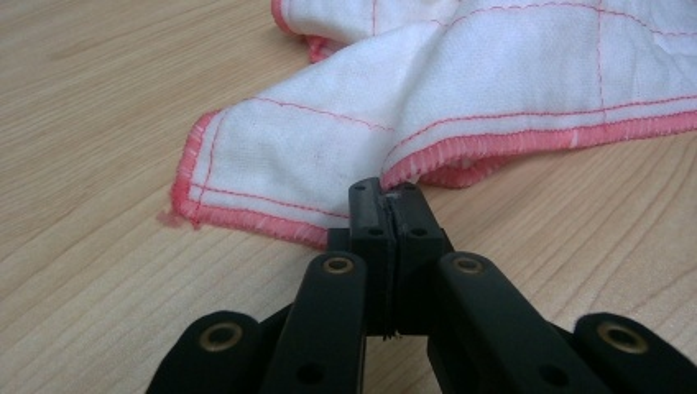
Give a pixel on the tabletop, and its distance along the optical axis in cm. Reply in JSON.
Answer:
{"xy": [101, 271], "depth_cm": 11.7}

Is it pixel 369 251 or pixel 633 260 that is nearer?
pixel 369 251

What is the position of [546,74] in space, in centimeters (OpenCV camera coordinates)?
(6.9, -4.3, 12.4)

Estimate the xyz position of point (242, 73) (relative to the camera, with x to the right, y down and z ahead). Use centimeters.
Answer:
(-4.8, -5.6, 16.0)

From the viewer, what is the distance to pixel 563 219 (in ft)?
0.387

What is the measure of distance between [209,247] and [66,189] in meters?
0.065

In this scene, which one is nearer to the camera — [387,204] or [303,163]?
[387,204]

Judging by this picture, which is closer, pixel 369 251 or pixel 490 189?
pixel 369 251

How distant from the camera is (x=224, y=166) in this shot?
0.424 feet

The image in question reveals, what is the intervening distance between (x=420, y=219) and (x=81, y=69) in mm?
178

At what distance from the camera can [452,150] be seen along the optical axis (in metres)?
0.104

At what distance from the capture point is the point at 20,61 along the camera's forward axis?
172 mm

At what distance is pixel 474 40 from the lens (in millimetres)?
124

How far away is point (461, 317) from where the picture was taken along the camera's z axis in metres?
0.061

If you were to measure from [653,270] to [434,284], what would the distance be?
0.272ft

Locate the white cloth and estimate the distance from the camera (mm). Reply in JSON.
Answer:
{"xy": [461, 91], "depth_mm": 119}

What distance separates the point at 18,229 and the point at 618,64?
226 mm

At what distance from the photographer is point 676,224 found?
0.115m

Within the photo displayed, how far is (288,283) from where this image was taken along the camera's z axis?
4.43 inches
